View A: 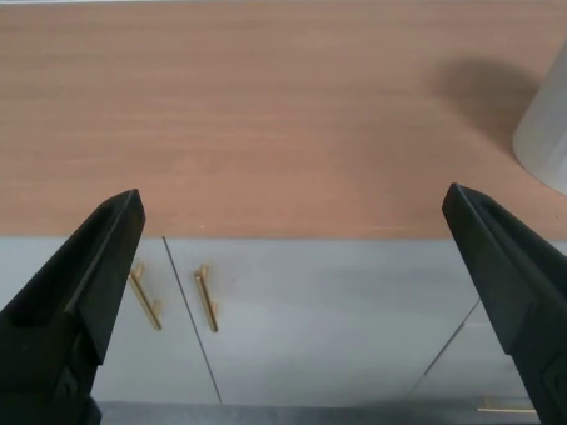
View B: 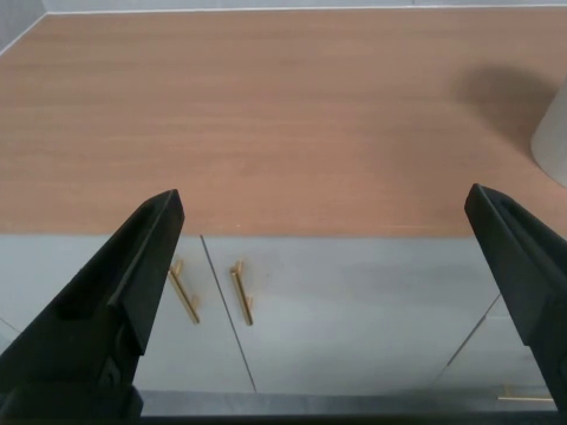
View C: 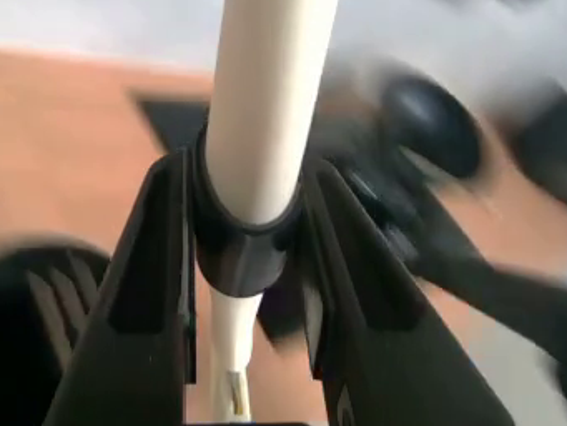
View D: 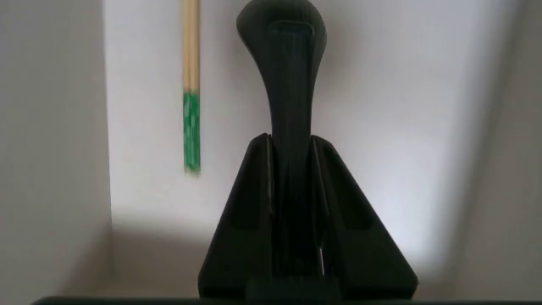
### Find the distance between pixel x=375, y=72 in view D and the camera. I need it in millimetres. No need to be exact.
about 229 mm

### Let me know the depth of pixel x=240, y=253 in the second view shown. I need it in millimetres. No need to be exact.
about 475 mm

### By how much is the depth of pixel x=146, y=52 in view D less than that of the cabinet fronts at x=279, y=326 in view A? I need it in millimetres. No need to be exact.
403 mm

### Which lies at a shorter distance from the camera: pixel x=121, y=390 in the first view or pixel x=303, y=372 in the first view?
pixel x=303, y=372 in the first view

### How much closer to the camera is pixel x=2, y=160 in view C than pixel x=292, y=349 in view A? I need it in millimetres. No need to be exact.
157 mm

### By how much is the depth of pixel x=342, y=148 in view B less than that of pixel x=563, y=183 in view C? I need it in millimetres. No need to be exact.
750 mm

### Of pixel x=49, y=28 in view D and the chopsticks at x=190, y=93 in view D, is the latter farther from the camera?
yes

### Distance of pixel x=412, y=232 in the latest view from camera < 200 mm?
no

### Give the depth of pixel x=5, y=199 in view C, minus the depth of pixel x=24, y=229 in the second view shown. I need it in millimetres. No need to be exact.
107 mm

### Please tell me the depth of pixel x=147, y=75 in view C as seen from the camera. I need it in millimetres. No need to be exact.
about 895 mm

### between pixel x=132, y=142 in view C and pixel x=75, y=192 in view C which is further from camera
pixel x=132, y=142 in view C

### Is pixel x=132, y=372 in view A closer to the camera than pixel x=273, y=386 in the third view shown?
no

